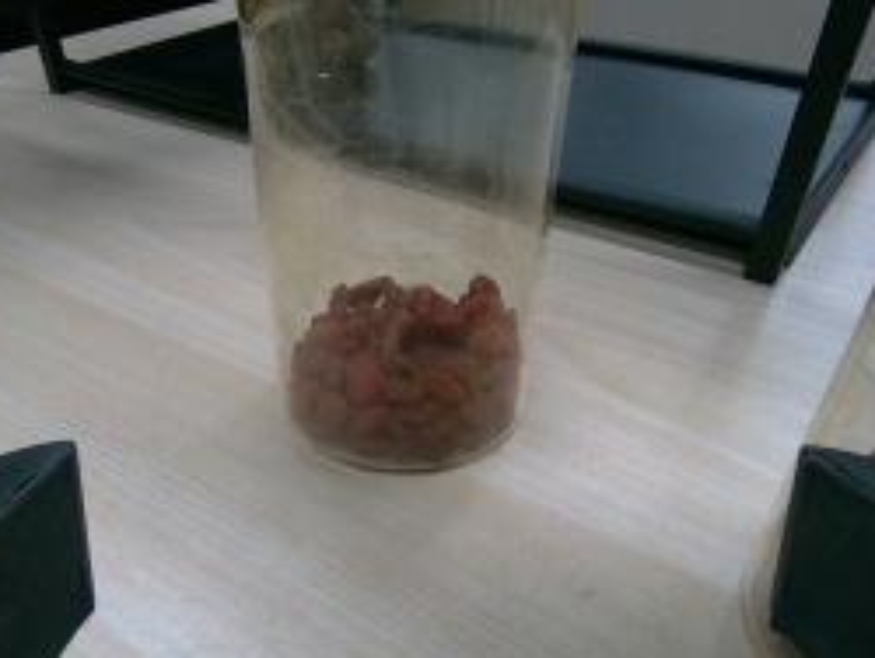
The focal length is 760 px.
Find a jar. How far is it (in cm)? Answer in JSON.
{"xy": [404, 92], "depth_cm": 13.4}
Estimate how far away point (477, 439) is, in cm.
18.5
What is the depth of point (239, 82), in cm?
41.7
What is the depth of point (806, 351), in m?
0.22
